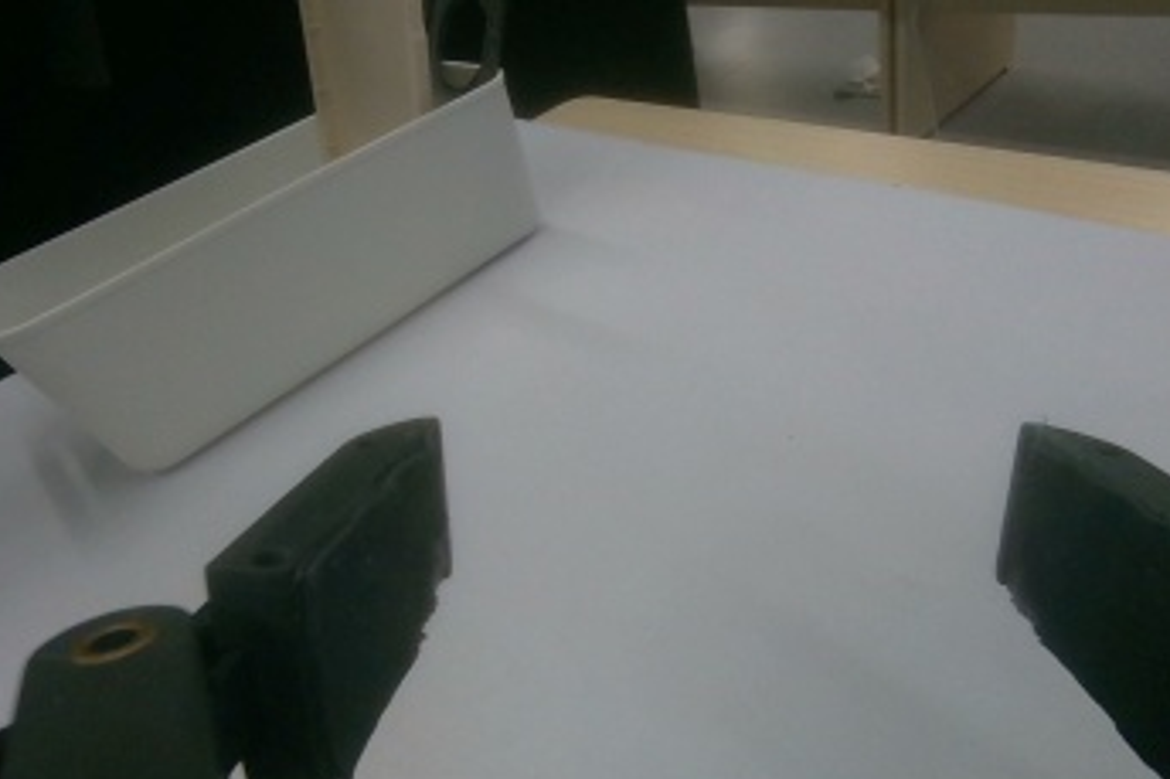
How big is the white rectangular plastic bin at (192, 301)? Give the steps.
Real size ≈ 25.6 cm
Edge pixels: (38, 387), (520, 157)
Apparent size = √((520 − 38)² + (387 − 157)²) = 534 px
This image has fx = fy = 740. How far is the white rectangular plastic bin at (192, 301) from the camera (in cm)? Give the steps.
Distance = focal length × real size ÷ apparent size = 740 × 25.6 ÷ 534 = 35.5 cm
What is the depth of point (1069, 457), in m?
0.085
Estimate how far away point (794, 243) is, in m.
0.391
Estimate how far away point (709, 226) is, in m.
0.425
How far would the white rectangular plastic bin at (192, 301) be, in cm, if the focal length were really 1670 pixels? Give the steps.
Distance = focal length × real size ÷ apparent size = 1670 × 25.6 ÷ 534 = 80.1 cm
